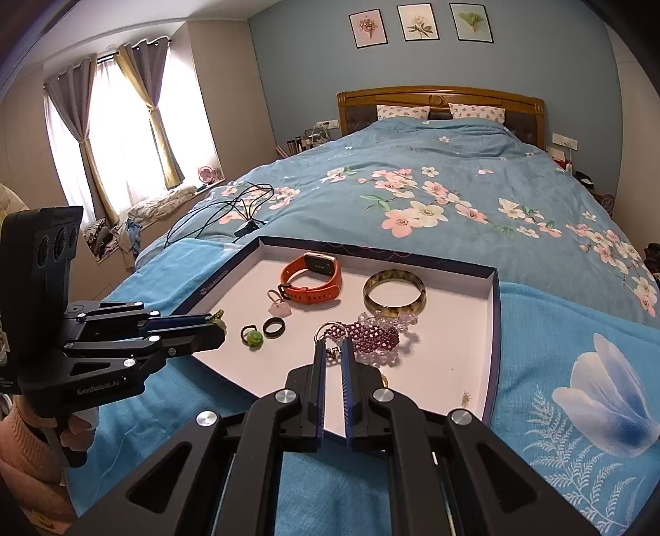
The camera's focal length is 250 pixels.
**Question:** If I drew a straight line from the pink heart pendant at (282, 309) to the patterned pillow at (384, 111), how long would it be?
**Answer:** 206.0 cm

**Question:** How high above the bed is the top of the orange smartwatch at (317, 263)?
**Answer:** 2.0 cm

